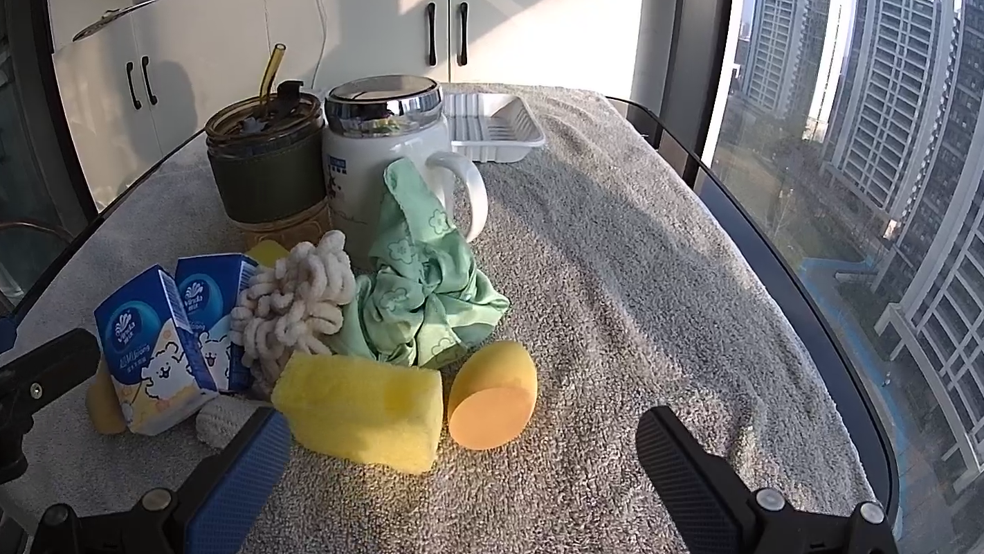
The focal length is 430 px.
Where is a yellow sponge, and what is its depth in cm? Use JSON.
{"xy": [359, 409], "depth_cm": 14.9}
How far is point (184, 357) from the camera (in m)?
0.17
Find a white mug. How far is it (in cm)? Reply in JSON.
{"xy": [356, 163], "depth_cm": 24.1}
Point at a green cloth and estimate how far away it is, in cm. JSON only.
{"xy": [428, 303], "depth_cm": 20.5}
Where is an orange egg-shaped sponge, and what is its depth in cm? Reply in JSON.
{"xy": [490, 406], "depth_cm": 17.7}
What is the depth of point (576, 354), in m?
0.23
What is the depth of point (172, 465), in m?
0.17
